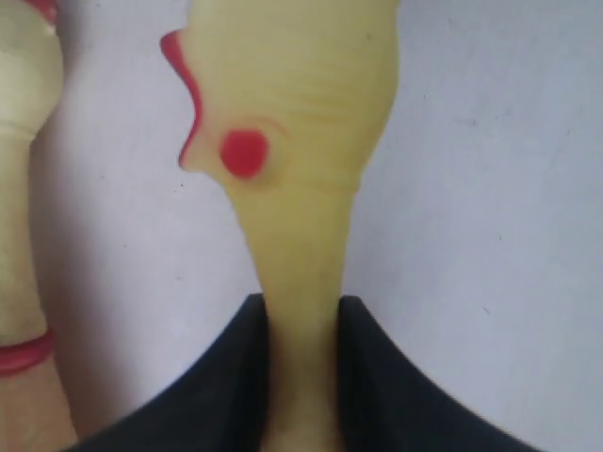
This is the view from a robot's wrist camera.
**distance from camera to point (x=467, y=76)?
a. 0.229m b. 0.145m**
a

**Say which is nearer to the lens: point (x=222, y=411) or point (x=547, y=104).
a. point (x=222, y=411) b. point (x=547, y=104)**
a

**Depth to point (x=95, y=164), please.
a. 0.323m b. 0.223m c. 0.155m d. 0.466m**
b

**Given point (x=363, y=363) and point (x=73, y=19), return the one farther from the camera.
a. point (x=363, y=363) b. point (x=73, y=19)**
b

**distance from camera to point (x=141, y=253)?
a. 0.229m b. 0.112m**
a

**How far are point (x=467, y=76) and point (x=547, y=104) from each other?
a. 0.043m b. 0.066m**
a

